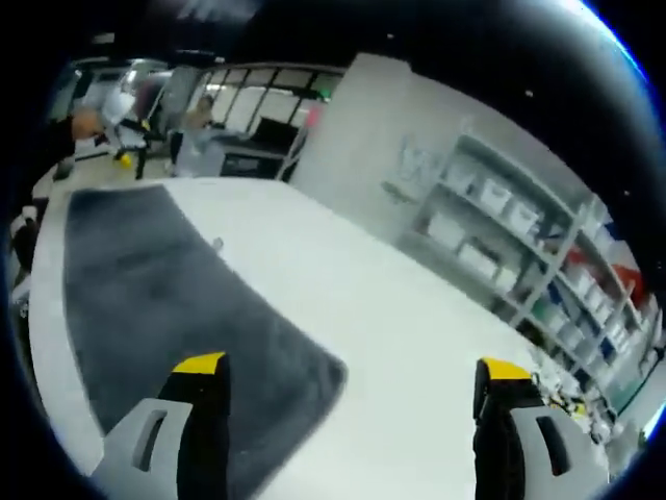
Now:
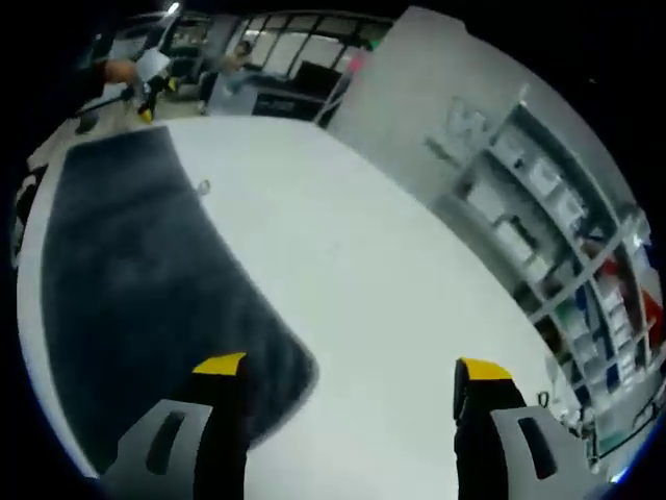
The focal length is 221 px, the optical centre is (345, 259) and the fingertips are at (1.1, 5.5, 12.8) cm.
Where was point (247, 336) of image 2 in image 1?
[285, 356]
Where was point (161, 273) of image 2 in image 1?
[198, 312]
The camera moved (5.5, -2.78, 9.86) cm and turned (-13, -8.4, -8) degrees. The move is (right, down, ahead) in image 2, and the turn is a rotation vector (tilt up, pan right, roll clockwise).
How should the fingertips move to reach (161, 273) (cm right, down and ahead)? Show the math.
Same point in image 1: (198, 312)
Lens distortion: too large to triangulate
Estimated depth ~ 19.8 cm
Right of the camera ~ -22.1 cm
Down from the camera ~ 1.7 cm
Offset = (right, down, depth) - fingertips = (-22.1, 1.7, 19.8) - (1.1, 5.5, 12.8) = (-23.2, -3.8, 7.0) cm
Is that point where the fingertips would close? no
